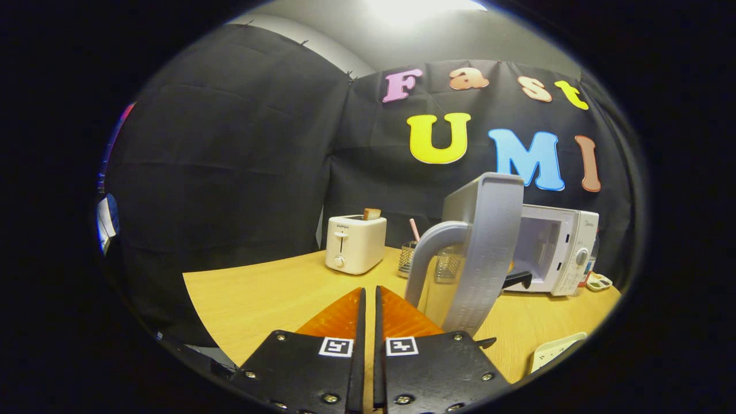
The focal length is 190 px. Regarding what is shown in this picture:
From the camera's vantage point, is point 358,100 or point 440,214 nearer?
point 440,214

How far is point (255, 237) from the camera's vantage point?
2.396ft

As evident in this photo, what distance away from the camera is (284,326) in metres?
0.222

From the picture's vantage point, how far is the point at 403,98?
33.81 inches

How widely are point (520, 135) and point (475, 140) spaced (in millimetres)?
223

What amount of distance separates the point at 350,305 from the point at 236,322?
0.252 metres

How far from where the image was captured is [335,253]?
18.99 inches

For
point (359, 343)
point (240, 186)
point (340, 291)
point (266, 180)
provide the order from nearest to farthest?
point (359, 343)
point (340, 291)
point (240, 186)
point (266, 180)

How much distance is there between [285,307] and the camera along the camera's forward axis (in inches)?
11.02

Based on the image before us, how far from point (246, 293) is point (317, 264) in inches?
10.62

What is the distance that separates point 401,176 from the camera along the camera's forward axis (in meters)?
0.854

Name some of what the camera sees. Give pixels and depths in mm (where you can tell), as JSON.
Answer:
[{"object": "wooden tabletop", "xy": [259, 299], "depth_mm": 281}, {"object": "white toaster", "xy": [355, 244], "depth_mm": 470}, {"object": "white microwave", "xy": [566, 252]}, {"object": "small multicoloured tray", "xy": [597, 280]}, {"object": "microwave door", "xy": [489, 248]}, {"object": "clear cup", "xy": [407, 259]}]

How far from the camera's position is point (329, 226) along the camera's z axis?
493 millimetres

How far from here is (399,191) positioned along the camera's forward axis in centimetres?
85.6

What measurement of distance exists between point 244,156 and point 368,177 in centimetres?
61.3

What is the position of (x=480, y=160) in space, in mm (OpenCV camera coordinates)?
(451, -258, 667)

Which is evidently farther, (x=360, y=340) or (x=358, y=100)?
(x=358, y=100)

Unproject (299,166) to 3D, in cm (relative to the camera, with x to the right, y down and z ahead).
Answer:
(-37.0, -27.9, 87.8)
